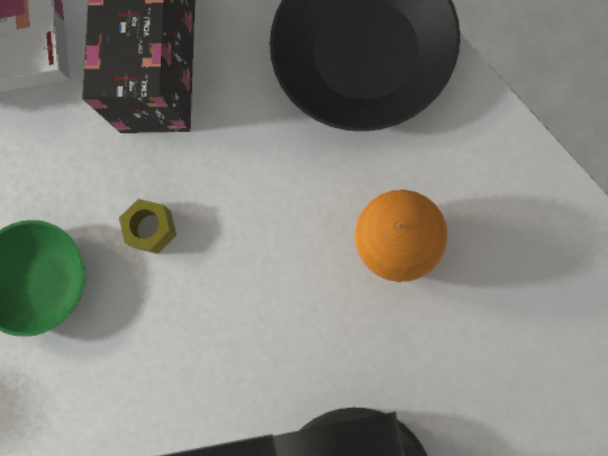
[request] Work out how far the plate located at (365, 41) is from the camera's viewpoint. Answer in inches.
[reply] 27.8 inches
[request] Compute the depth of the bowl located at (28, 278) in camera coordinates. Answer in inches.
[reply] 27.8 inches
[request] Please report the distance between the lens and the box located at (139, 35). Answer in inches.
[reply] 25.6 inches
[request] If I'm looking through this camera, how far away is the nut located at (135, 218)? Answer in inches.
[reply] 27.3 inches
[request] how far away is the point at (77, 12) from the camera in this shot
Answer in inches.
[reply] 29.8 inches
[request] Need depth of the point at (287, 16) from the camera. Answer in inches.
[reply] 27.7 inches
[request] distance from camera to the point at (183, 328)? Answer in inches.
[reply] 26.8 inches
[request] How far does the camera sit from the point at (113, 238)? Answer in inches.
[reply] 27.8 inches
